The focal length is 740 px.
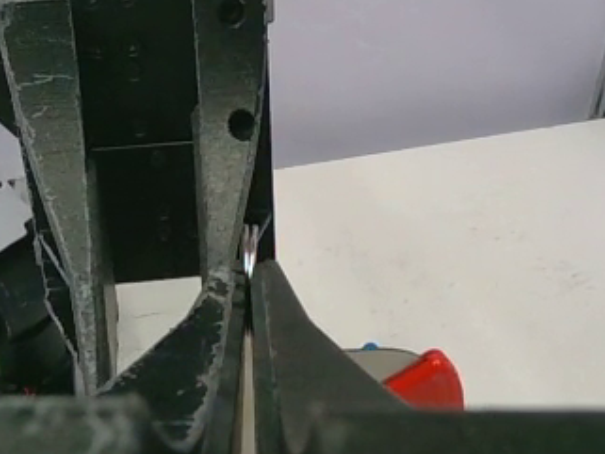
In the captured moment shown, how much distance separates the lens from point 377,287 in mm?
718

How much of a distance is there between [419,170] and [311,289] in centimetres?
24.2

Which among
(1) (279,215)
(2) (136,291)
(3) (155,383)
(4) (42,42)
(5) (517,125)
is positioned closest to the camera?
(3) (155,383)

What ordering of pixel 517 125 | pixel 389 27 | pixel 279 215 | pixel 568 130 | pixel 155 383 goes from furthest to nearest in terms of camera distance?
1. pixel 517 125
2. pixel 568 130
3. pixel 389 27
4. pixel 279 215
5. pixel 155 383

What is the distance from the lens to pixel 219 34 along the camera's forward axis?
0.673ft

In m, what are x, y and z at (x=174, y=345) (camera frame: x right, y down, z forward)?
(-0.017, 0.016, 0.098)

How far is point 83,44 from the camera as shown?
0.210 metres

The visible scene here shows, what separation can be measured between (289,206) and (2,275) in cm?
36.3

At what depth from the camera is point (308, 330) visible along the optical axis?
0.106m

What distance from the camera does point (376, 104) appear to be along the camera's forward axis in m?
0.937

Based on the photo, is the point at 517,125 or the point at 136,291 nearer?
the point at 136,291

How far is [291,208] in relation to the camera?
2.679 feet

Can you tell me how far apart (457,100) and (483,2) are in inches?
5.23

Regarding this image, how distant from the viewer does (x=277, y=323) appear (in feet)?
0.356

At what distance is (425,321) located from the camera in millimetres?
682

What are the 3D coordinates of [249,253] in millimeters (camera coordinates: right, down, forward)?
(-15, 7, 205)

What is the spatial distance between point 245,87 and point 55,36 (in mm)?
55

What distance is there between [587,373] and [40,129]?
0.560 m

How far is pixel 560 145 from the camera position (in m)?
0.922

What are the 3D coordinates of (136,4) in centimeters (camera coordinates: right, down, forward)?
(-4.8, -6.5, 20.8)

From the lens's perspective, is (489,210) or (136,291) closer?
(136,291)

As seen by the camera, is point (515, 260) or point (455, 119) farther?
point (455, 119)

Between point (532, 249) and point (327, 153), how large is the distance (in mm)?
306
